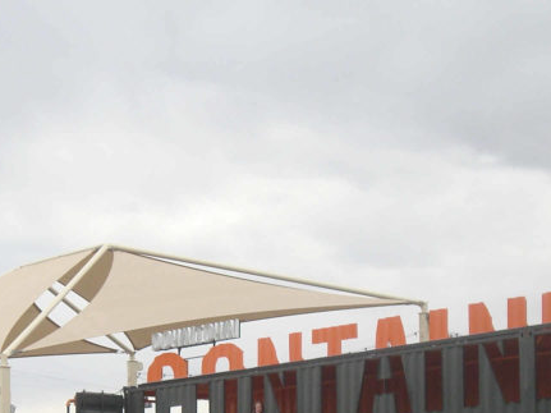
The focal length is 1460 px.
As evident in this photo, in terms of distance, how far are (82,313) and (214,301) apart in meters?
3.38

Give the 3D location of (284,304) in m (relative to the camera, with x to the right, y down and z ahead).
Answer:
(0.22, 2.46, 36.55)

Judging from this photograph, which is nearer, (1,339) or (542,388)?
(542,388)

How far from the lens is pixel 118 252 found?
39.5m

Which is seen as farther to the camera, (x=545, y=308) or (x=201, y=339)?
(x=201, y=339)

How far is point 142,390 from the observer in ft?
120

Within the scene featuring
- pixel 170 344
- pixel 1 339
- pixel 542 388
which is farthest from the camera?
pixel 170 344

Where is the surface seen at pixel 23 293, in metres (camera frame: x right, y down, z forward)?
(-6.54, 2.26, 37.55)

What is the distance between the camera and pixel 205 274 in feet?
127

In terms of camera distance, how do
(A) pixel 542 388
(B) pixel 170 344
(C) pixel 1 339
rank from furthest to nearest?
(B) pixel 170 344
(C) pixel 1 339
(A) pixel 542 388

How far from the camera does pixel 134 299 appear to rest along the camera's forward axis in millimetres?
36620

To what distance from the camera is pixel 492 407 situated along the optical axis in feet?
96.0

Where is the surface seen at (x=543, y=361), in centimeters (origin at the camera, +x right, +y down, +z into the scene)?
(516, 299, 2863)

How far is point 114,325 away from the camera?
34756mm

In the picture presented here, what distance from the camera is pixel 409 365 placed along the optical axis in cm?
3074

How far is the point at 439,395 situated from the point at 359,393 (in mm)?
2127

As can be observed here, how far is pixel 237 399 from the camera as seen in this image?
113 feet

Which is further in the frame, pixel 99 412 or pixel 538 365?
pixel 99 412

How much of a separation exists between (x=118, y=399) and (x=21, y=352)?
2.85 meters

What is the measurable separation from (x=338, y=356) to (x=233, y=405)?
3.59 metres

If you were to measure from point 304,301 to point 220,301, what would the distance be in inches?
86.9

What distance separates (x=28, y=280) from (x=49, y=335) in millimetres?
2512

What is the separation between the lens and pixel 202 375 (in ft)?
115
